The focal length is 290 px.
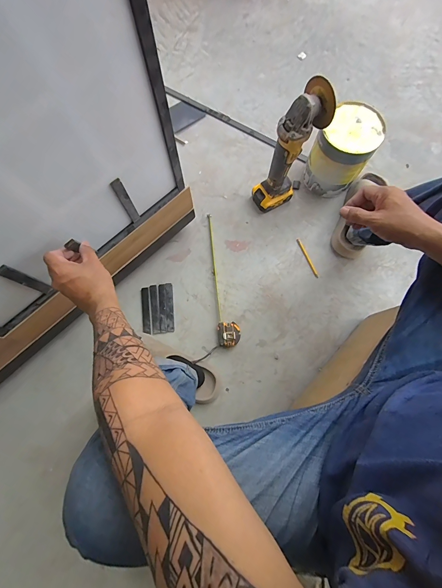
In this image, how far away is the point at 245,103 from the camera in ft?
3.341

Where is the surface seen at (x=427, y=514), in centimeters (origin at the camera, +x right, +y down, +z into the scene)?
(15.9, 16.9, 22.9)

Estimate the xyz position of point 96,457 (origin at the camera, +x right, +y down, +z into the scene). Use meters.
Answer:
(-0.137, 0.180, 0.324)

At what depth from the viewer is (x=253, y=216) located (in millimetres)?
917

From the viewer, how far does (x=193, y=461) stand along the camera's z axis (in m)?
0.244

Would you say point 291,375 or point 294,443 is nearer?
point 294,443

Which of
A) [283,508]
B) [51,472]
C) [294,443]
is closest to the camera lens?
[283,508]

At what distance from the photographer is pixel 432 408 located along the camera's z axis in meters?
0.316

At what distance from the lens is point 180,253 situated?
883 millimetres

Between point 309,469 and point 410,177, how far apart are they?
0.981 meters

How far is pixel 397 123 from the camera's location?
100.4cm

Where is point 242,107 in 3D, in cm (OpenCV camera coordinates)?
(7.5, -66.6, 100.9)

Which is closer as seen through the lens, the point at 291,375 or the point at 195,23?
the point at 291,375

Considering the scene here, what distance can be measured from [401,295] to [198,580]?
863 mm

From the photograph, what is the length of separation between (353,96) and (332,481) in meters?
1.211

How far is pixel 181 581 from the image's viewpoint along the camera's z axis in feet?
0.603

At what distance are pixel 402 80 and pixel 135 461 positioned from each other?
140.8cm

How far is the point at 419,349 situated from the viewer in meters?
0.429

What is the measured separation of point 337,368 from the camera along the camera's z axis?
68.4cm

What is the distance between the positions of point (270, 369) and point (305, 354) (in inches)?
4.08

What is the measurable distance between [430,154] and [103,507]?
4.135 feet

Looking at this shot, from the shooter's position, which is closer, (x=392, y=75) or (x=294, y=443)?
(x=294, y=443)

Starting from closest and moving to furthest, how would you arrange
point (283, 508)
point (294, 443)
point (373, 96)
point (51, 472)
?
point (283, 508) → point (294, 443) → point (51, 472) → point (373, 96)
